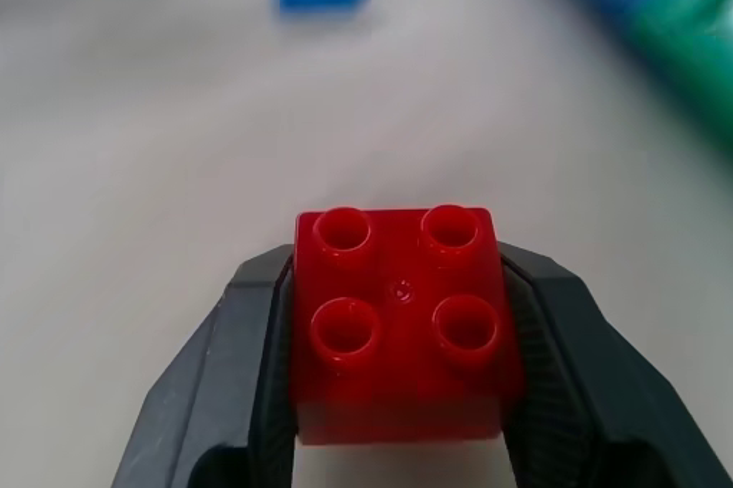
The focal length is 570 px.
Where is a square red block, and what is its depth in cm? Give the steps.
Position in the image: (403, 323)
Edges: (403, 210), (407, 443)
Size in the image = √((407 - 403)² + (443 - 210)²) = 233 px
True size ≈ 3.4 cm
Distance from the camera = focal length · true size / size in the image = 570 · 3.4 / 233 = 8.3 cm
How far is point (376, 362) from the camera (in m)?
0.074
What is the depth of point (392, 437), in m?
0.079
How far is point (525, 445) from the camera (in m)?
0.073
